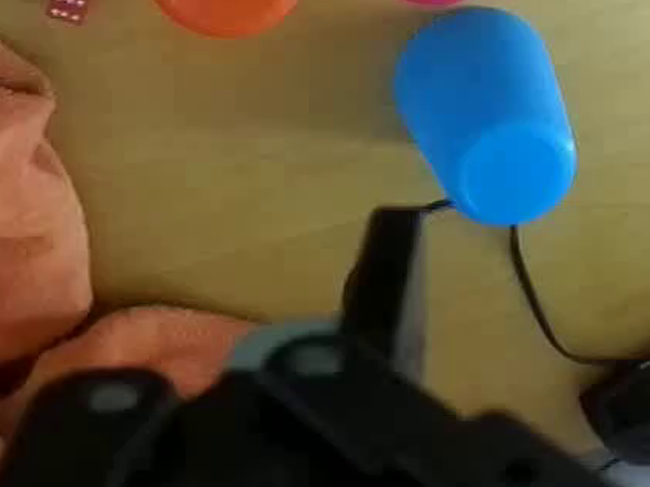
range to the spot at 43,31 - 0.497 m
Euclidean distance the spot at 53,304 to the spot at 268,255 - 0.102 m
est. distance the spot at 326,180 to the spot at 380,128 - 0.038 m
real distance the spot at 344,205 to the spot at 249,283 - 0.066 m
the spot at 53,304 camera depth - 0.559 m
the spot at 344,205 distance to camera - 0.569 m
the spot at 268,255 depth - 0.582 m
